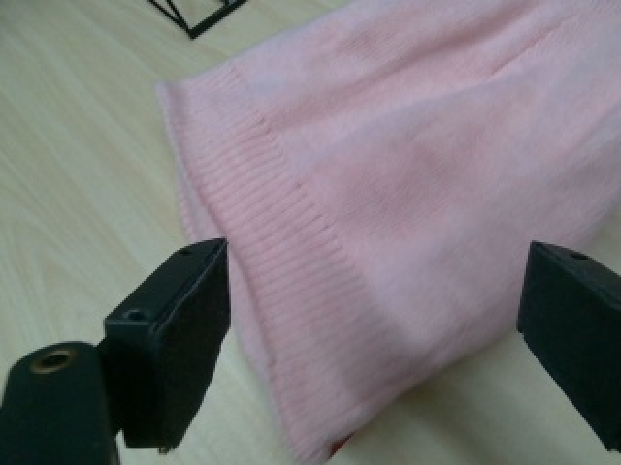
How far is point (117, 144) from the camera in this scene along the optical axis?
0.834ft

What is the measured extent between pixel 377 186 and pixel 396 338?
59 mm

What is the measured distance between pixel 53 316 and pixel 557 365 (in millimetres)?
218

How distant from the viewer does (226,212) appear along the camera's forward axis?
0.593 ft

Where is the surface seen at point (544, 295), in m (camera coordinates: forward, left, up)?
(0.086, -0.049, -0.013)

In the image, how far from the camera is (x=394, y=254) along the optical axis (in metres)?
0.156

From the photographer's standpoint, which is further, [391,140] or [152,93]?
[152,93]

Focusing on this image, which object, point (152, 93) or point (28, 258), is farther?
point (152, 93)

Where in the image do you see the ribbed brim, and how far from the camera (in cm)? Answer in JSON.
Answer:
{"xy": [292, 262], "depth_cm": 16.6}

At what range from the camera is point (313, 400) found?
146 millimetres

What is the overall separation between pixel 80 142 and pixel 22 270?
8.3 cm

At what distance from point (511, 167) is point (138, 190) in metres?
0.186

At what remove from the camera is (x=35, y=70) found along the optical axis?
311mm

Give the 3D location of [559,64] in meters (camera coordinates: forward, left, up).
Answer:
(0.164, -0.101, 0.068)

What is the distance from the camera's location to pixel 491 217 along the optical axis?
0.152 meters

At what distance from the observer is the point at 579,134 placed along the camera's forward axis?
152mm

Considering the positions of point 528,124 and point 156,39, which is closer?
point 528,124

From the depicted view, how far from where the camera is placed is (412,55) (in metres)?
0.186
